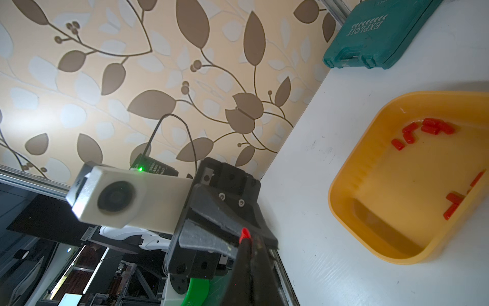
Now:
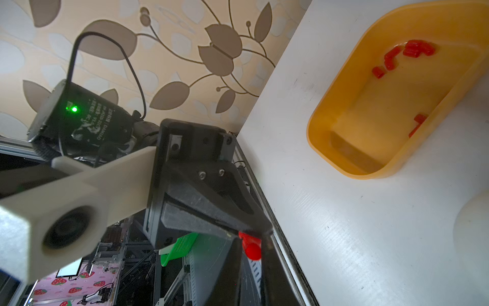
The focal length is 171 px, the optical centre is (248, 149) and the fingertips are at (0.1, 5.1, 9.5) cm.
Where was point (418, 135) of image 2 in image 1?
[457, 217]
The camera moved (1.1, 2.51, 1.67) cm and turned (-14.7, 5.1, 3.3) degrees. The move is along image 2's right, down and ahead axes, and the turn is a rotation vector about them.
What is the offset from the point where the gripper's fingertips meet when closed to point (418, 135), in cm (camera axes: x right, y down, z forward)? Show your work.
Same point in image 1: (457, 217)
Lens distortion: small, but non-square pixels can throw off triangulation
Estimated depth ≈ 21.0 cm
Right of the camera = (x − centre x) × depth / focal length = (418 − 248) × 21.0 / 171 = 20.9 cm
Down from the camera = (y − centre y) × depth / focal length = (135 − 149) × 21.0 / 171 = -1.7 cm
From the fingertips = (right, down, depth) − fingertips = (20.9, -1.7, 21.0) − (0.1, 5.1, 9.5) = (20.8, -6.8, 11.5) cm
Between the fingers? no
